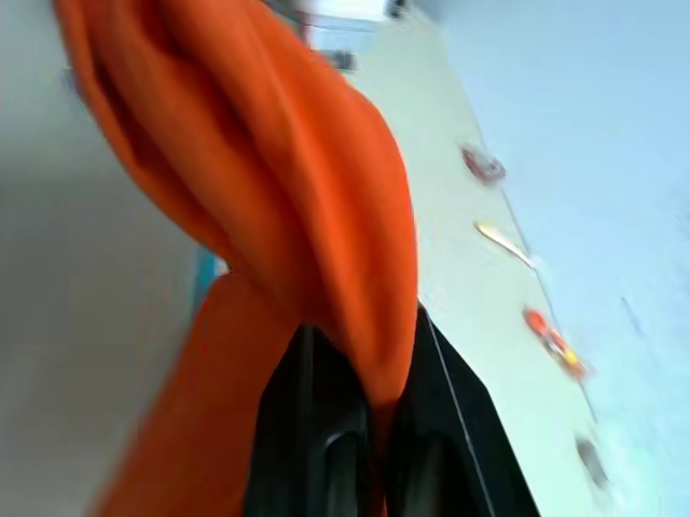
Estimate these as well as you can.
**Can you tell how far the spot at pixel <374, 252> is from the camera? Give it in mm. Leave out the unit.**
64

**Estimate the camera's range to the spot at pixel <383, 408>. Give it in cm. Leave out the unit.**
6

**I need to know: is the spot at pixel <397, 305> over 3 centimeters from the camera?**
Yep.

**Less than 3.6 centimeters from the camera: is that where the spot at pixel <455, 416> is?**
Nope.

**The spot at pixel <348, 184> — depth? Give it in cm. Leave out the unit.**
7

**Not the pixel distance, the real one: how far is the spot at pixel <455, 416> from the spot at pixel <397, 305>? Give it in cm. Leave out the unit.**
2

